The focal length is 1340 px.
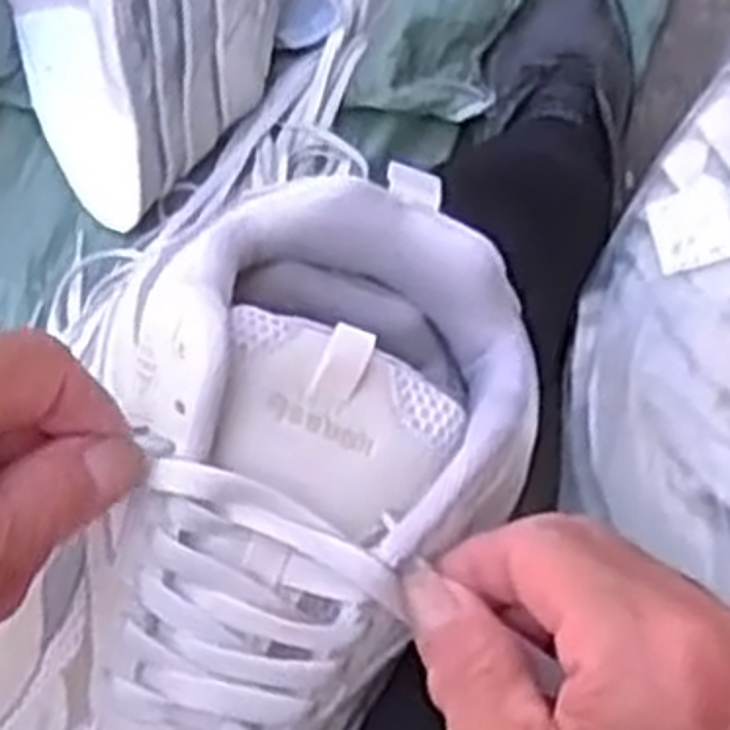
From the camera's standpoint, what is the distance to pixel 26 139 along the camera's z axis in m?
0.849

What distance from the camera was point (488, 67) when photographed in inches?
33.98

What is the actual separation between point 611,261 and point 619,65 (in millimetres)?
149

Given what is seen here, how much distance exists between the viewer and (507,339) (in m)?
0.385

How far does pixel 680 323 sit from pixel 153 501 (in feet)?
1.481

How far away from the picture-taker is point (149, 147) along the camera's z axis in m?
0.794

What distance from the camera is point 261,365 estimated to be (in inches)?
13.74

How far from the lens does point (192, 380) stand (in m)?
0.333

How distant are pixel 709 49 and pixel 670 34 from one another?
0.029 metres

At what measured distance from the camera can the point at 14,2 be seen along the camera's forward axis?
0.838 metres

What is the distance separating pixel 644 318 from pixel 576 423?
7.0 centimetres

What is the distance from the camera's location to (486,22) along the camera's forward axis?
0.852m

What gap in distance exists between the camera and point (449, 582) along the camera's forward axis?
0.343 m

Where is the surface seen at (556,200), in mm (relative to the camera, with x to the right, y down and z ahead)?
(100, -87, 711)

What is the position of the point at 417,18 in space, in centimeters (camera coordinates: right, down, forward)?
(3.4, -21.8, 83.4)

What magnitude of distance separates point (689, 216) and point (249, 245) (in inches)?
17.41

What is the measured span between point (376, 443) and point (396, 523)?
0.021 metres

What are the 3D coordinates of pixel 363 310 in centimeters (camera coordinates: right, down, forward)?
(-0.1, -1.6, 39.9)
